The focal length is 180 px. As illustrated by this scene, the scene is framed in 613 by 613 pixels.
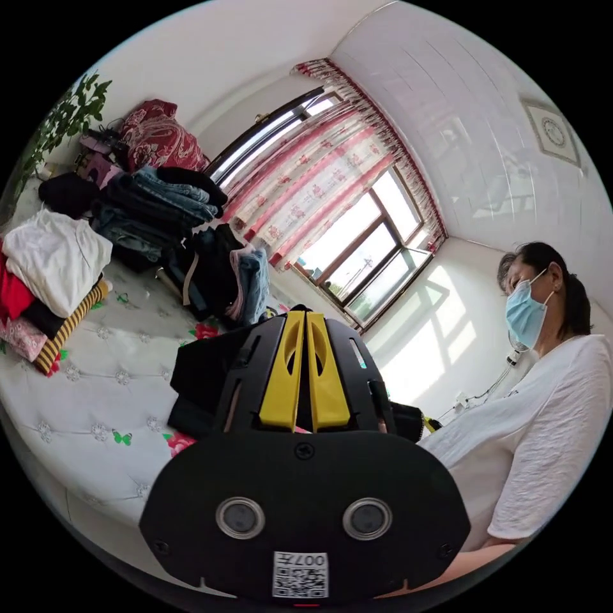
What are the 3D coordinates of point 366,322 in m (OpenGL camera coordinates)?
(0.886, -0.164, -2.633)

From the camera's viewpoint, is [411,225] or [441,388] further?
[411,225]

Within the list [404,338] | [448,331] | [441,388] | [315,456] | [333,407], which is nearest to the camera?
[315,456]

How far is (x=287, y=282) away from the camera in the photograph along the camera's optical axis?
92.04 inches

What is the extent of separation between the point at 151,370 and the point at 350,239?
2688 millimetres

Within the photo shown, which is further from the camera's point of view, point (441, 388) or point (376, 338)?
point (376, 338)

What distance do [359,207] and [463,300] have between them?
1.98 metres

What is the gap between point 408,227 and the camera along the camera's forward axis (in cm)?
259.3

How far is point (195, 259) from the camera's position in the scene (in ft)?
2.00

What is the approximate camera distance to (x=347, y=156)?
170.5 centimetres

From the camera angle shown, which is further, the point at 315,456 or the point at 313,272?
the point at 313,272

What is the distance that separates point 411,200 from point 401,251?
0.88 m

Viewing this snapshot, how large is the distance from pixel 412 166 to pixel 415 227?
3.396ft

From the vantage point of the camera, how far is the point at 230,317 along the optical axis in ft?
2.53

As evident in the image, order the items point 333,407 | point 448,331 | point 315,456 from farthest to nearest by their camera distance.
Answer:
point 448,331
point 333,407
point 315,456

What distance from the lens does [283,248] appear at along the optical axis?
6.751ft

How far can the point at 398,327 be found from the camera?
250.4 cm

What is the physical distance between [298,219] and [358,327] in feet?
5.96

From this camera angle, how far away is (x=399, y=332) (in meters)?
2.45

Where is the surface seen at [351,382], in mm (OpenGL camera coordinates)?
(19, -31, -74)

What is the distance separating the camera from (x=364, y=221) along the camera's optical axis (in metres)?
2.43

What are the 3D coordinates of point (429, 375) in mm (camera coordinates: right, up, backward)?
(1511, -804, -1856)

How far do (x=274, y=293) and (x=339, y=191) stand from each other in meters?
1.49
